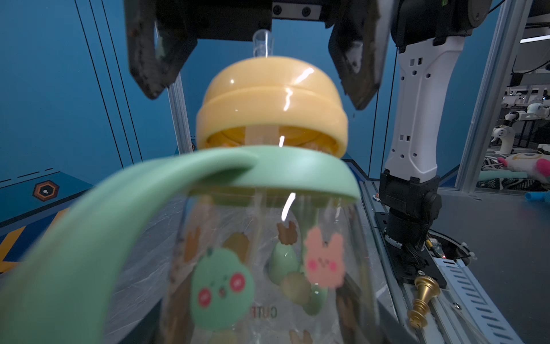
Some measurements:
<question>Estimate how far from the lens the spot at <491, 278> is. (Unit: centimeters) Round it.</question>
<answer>Roughly 32 centimeters from the viewpoint.</answer>
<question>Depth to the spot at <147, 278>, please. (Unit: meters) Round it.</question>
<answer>I'd say 0.35 meters.</answer>
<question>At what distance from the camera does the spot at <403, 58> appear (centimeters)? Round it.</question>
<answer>Around 29 centimeters.</answer>
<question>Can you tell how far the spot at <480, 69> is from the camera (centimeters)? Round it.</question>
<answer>Maybe 55 centimeters.</answer>
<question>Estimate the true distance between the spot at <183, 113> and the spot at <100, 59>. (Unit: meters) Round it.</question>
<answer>Somewhere around 0.29 meters.</answer>
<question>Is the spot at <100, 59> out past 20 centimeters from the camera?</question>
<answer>Yes</answer>
